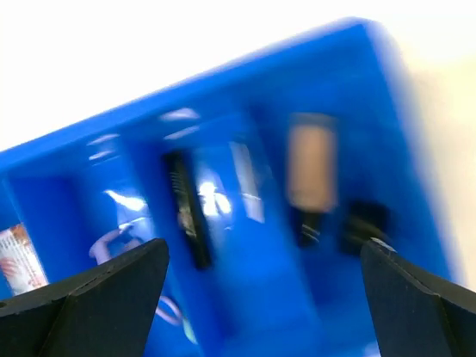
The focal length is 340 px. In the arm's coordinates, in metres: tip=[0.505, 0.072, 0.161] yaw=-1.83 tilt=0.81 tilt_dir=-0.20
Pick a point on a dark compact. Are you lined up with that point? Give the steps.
Dark compact: pixel (366, 226)
Going straight down, the gripper lands at: (278, 217)
Error right in the image ≈ 0.064 m
Error up in the image ≈ -0.002 m
Image right, in the arm's axes = (cos(yaw), sin(yaw)) = (cos(-1.83), sin(-1.83)) = (-0.256, -0.967)
Image up, in the arm's axes = (-sin(yaw), cos(yaw)) = (0.967, -0.256)
Move = error right × image right + error up × image up = 0.064 × (-0.256, -0.967) + (-0.002) × (0.967, -0.256) = (-0.018, -0.061) m
Target = tip + move = (0.505, 0.072) + (-0.018, -0.061) = (0.487, 0.011) m
Distance to move = √((-0.018)² + (-0.061)²) = 0.064 m
Lined up (within 0.02 m)? 0.064 ≥ 0.02, so no
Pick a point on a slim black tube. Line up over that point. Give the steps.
Slim black tube: pixel (187, 219)
Going straight down, the gripper lands at: (278, 217)
Error right in the image ≈ -0.074 m
Error up in the image ≈ -0.002 m
Image right, in the arm's axes = (cos(yaw), sin(yaw)) = (cos(-1.83), sin(-1.83)) = (-0.256, -0.967)
Image up, in the arm's axes = (-sin(yaw), cos(yaw)) = (0.967, -0.256)
Move = error right × image right + error up × image up = -0.074 × (-0.256, -0.967) + (-0.002) × (0.967, -0.256) = (0.017, 0.072) m
Target = tip + move = (0.505, 0.072) + (0.017, 0.072) = (0.522, 0.144) m
Distance to move = √(0.017² + 0.072²) = 0.074 m
Lined up already (within 0.02 m)? 0.074 ≥ 0.02, so no
